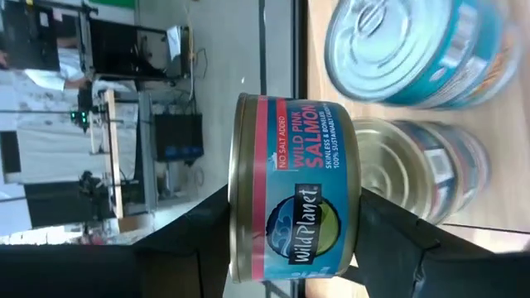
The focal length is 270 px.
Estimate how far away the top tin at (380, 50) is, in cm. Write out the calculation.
Actual size ≈ 7.0 cm
Edge pixels: (325, 50), (437, 50)
Size in pixels = 437 - 325 = 112 px
Distance from the camera = focal length · actual size / size in pixels = 270 · 7.0 / 112 = 16.9 cm
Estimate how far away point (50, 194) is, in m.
2.892
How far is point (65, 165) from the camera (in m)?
3.552
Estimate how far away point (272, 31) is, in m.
1.794
